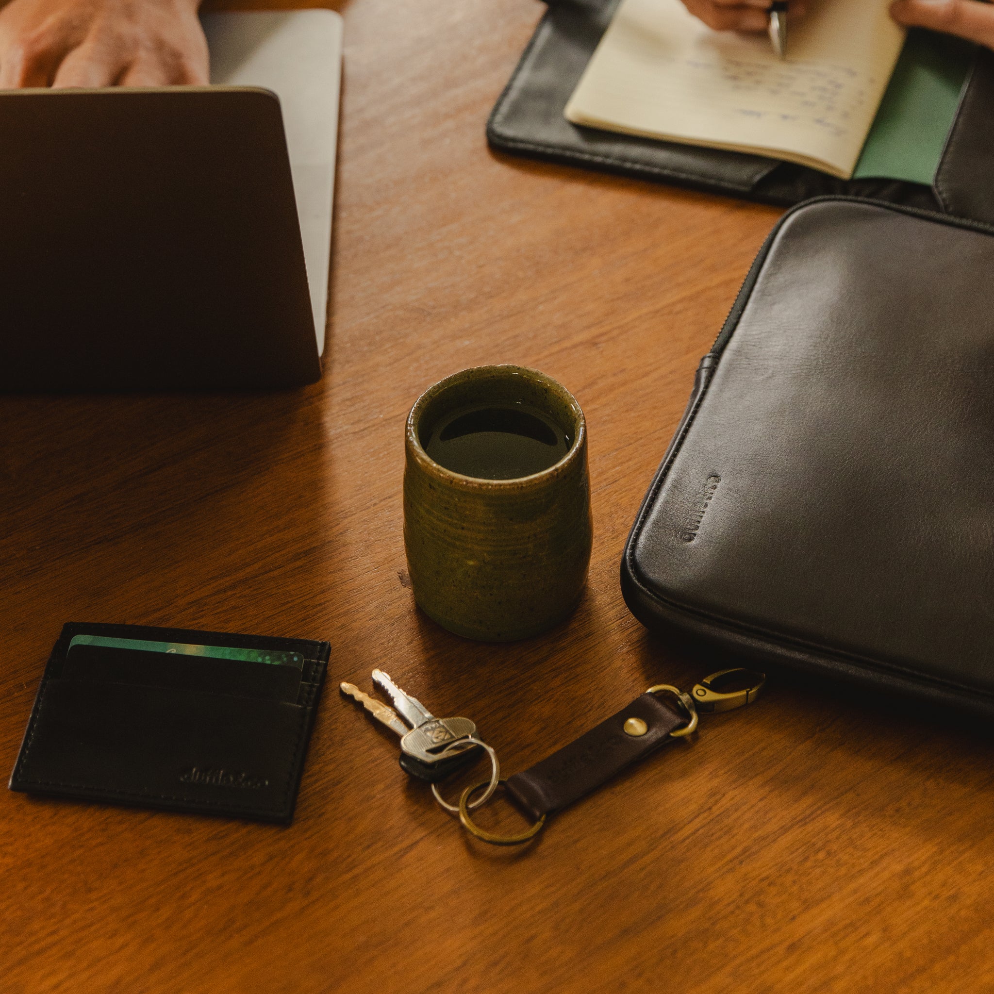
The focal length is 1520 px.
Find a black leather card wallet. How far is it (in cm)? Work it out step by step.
Location: (174, 719)
Endpoints: (28, 725), (311, 716)
Size in pixels = √((311 - 28)² + (725 - 716)²) = 283 px
Real size ≈ 10.2 cm
Depth = focal length · real size / size in pixels = 1520 · 10.2 / 283 = 54.8 cm
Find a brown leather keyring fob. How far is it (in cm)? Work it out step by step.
Location: (614, 749)
Endpoints: (468, 829), (763, 674)
Size in pixels = √((763 - 468)² + (829 - 674)²) = 333 px
Real size ≈ 12.0 cm
Depth = focal length · real size / size in pixels = 1520 · 12.0 / 333 = 54.8 cm
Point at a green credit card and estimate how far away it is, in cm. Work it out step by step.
Location: (196, 649)
Endpoints: (73, 639), (303, 659)
Size in pixels = √((303 - 73)² + (659 - 639)²) = 231 px
Real size ≈ 8.7 cm
Depth = focal length · real size / size in pixels = 1520 · 8.7 / 231 = 57.2 cm
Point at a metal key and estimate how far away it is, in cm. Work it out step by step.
Location: (420, 733)
Endpoints: (343, 683), (463, 765)
Size in pixels = √((463 - 343)² + (765 - 683)²) = 145 px
Real size ≈ 5.2 cm
Depth = focal length · real size / size in pixels = 1520 · 5.2 / 145 = 54.5 cm
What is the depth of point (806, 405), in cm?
60.4
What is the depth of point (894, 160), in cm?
75.0
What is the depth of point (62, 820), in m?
0.53
